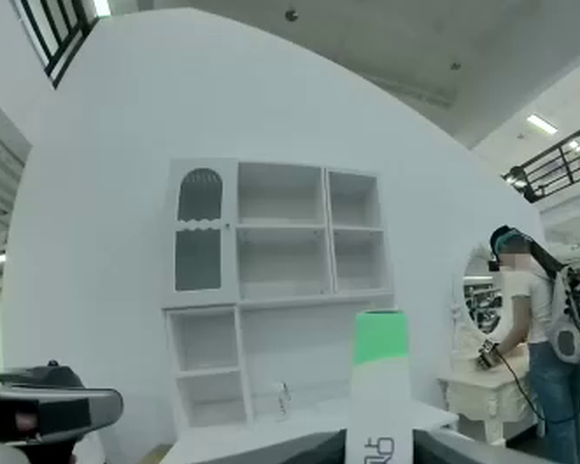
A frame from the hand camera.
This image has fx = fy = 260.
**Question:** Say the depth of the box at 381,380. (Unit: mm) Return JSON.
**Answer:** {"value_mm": 88}

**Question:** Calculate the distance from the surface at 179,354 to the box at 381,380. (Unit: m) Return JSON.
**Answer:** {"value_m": 1.196}

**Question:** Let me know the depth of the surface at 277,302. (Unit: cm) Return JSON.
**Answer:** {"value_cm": 111.9}

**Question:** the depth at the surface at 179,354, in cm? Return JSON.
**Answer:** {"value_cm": 107.2}

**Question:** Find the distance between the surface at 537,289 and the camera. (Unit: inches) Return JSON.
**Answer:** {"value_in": 31.5}

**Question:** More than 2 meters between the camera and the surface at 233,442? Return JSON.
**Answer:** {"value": false}

